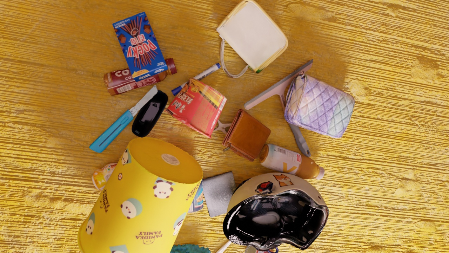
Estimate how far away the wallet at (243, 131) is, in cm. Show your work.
Edge pixels: (255, 118), (236, 153)
True size: about 10.7 cm
Size in the image = sqrt((255 - 236)^2 + (153 - 118)^2) = 40 px
Focal length: about 320 px
Distance = focal length * true size / size in the image = 320 * 10.7 / 40 = 85.6 cm
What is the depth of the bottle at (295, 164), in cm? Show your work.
Edge pixels: (260, 152), (324, 173)
True size: about 19.1 cm
Size in the image = sqrt((324 - 260)^2 + (173 - 152)^2) = 67 px
Distance = focal length * true size / size in the image = 320 * 19.1 / 67 = 91.2 cm
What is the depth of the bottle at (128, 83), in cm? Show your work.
Edge pixels: (106, 85), (175, 65)
True size: about 17.9 cm
Size in the image = sqrt((175 - 106)^2 + (85 - 65)^2) = 72 px
Distance = focal length * true size / size in the image = 320 * 17.9 / 72 = 79.6 cm
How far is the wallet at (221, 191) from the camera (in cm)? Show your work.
Edge pixels: (214, 175), (225, 213)
True size: about 11.2 cm
Size in the image = sqrt((225 - 214)^2 + (213 - 175)^2) = 40 px
Distance = focal length * true size / size in the image = 320 * 11.2 / 40 = 89.6 cm
